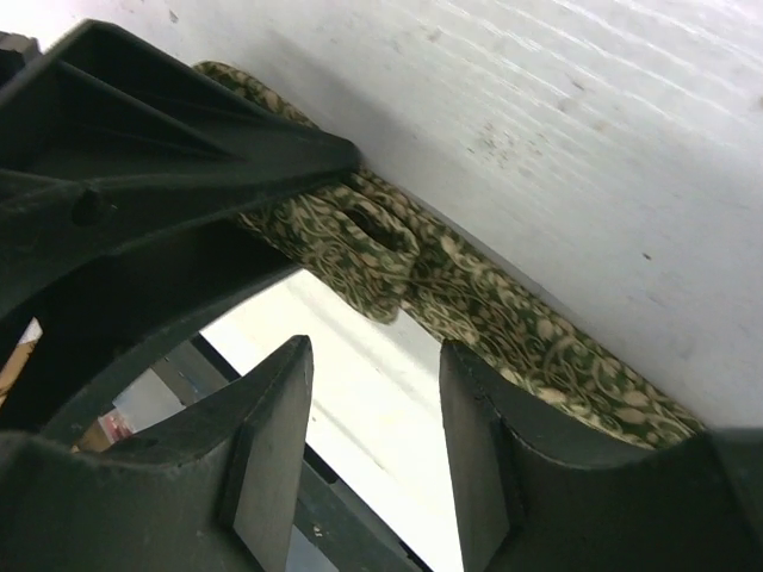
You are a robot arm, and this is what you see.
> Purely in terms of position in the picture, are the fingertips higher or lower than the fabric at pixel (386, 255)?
lower
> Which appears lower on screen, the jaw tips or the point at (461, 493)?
the point at (461, 493)
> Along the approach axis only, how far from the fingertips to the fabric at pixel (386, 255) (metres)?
0.02
